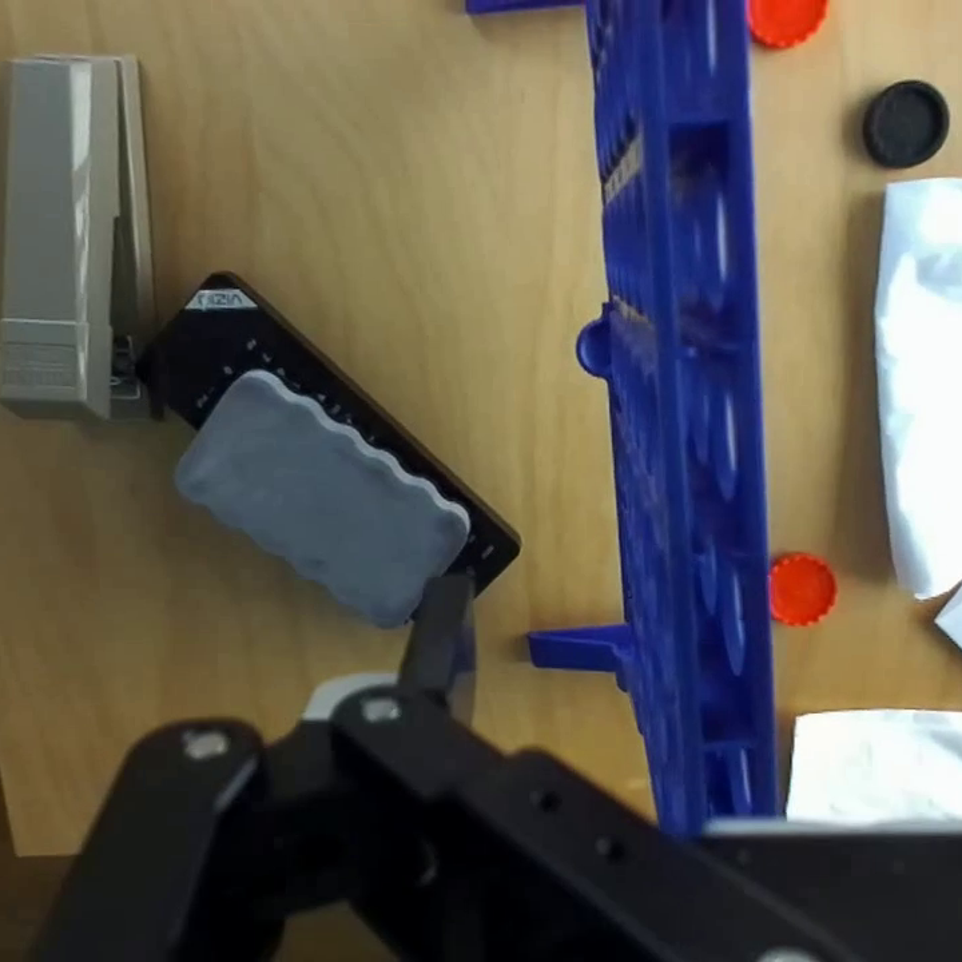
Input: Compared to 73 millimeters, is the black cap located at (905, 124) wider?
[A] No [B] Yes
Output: [A]
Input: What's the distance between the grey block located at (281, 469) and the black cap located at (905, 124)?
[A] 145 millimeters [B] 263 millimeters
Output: [B]
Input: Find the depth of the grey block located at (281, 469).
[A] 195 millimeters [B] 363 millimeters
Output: [B]
